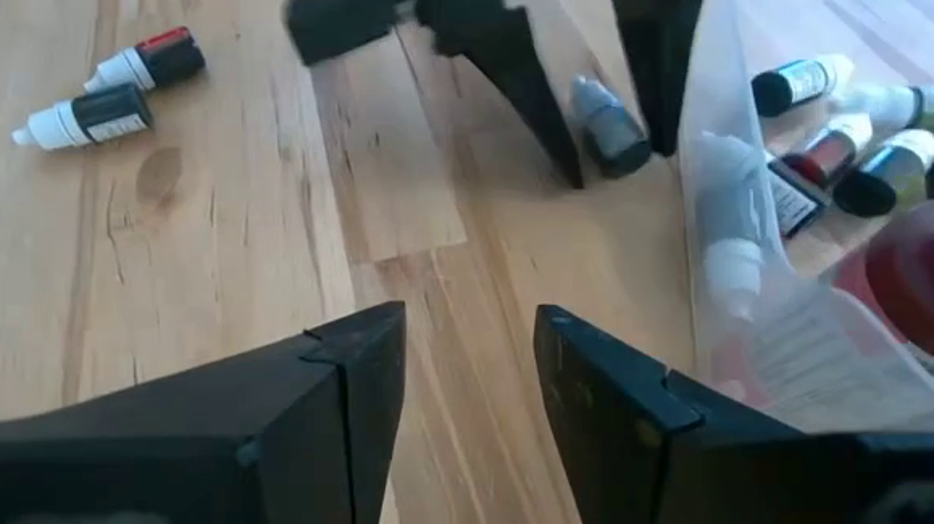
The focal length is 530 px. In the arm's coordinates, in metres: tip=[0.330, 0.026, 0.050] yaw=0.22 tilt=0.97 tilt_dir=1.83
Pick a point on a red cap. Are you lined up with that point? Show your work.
Red cap: pixel (899, 252)
Spot straight below the gripper: (473, 409)
Error right in the image ≈ 0.081 m
Error up in the image ≈ 0.009 m
Image right, in the arm's axes = (cos(yaw), sin(yaw)) = (cos(0.22), sin(0.22)) = (0.976, 0.218)
Image up, in the arm's axes = (-sin(yaw), cos(yaw)) = (-0.218, 0.976)
Move = error right × image right + error up × image up = 0.081 × (0.976, 0.218) + 0.009 × (-0.218, 0.976) = (0.077, 0.026) m
Goal = tip + move = (0.330, 0.026) + (0.077, 0.026) = (0.407, 0.052) m
Distance to move = √(0.077² + 0.026²) = 0.081 m
Lined up (within 0.02 m)? 0.081 ≥ 0.02, so no
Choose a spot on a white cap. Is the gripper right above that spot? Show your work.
White cap: pixel (734, 260)
Spot straight below the gripper: (473, 409)
Error right in the image ≈ 0.083 m
Error up in the image ≈ 0.041 m
Image right, in the arm's axes = (cos(yaw), sin(yaw)) = (cos(0.22), sin(0.22)) = (0.976, 0.218)
Image up, in the arm's axes = (-sin(yaw), cos(yaw)) = (-0.218, 0.976)
Move = error right × image right + error up × image up = 0.083 × (0.976, 0.218) + 0.041 × (-0.218, 0.976) = (0.072, 0.058) m
Goal = tip + move = (0.330, 0.026) + (0.072, 0.058) = (0.402, 0.084) m
Distance to move = √(0.072² + 0.058²) = 0.092 m
Lined up (within 0.02 m)? 0.092 ≥ 0.02, so no
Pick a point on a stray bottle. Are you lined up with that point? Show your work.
Stray bottle: pixel (796, 83)
Spot straight below the gripper: (473, 409)
Error right in the image ≈ 0.139 m
Error up in the image ≈ 0.130 m
Image right, in the arm's axes = (cos(yaw), sin(yaw)) = (cos(0.22), sin(0.22)) = (0.976, 0.218)
Image up, in the arm's axes = (-sin(yaw), cos(yaw)) = (-0.218, 0.976)
Move = error right × image right + error up × image up = 0.139 × (0.976, 0.218) + 0.130 × (-0.218, 0.976) = (0.107, 0.157) m
Goal = tip + move = (0.330, 0.026) + (0.107, 0.157) = (0.437, 0.183) m
Distance to move = √(0.107² + 0.157²) = 0.190 m
Lined up (within 0.02 m)? 0.190 ≥ 0.02, so no
